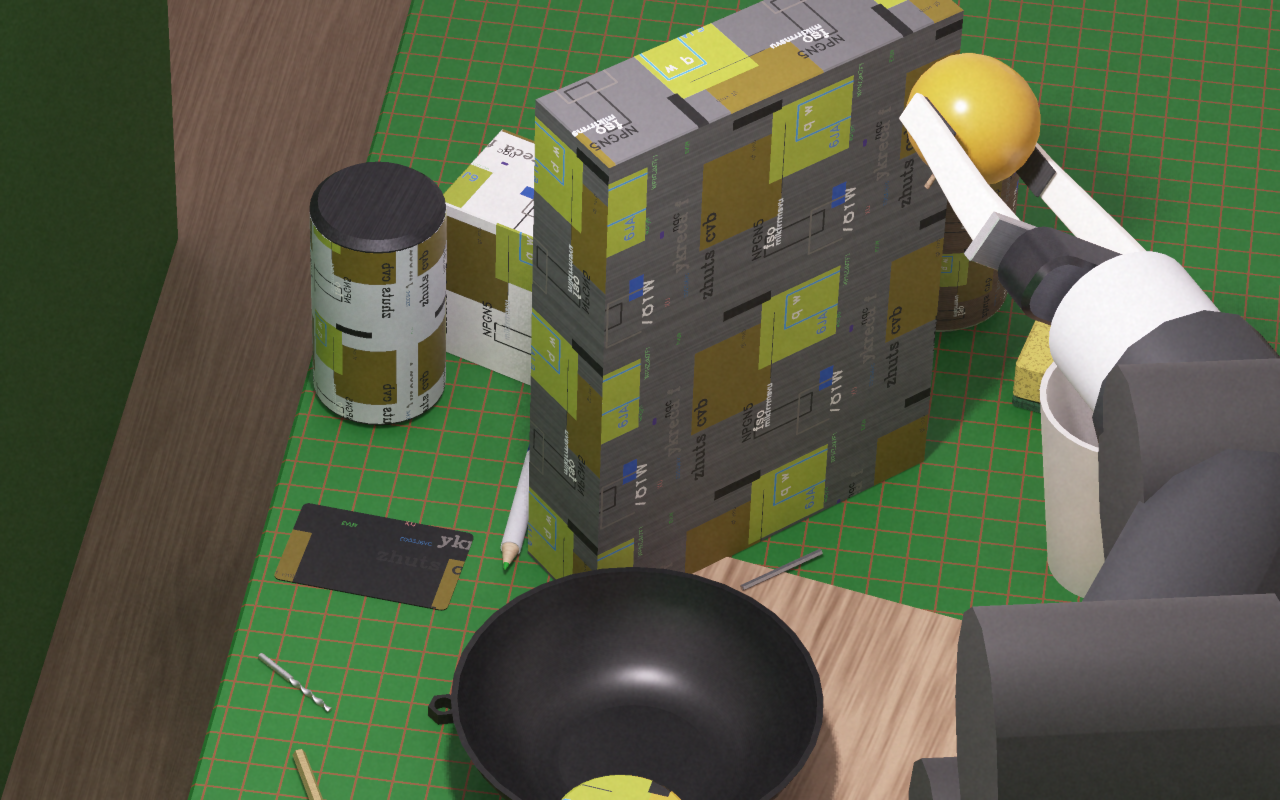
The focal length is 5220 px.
how long the card in real life
(A) 0.06 metres (B) 0.09 metres
B
